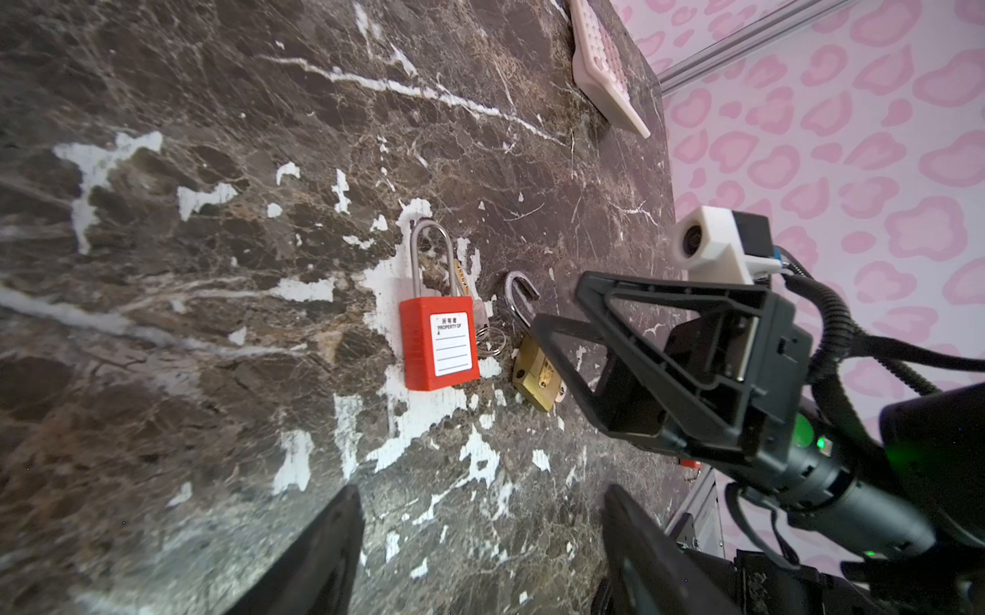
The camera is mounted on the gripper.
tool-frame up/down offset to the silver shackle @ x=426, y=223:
1.6 inches up
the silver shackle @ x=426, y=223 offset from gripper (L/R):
1.1 inches left
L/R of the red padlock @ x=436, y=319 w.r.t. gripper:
Left
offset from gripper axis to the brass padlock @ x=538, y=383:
1.8 inches right, 2.7 inches down
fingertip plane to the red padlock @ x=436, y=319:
3.9 inches
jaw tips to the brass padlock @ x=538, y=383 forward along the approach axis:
5.4 inches
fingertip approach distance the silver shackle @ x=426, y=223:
5.2 inches
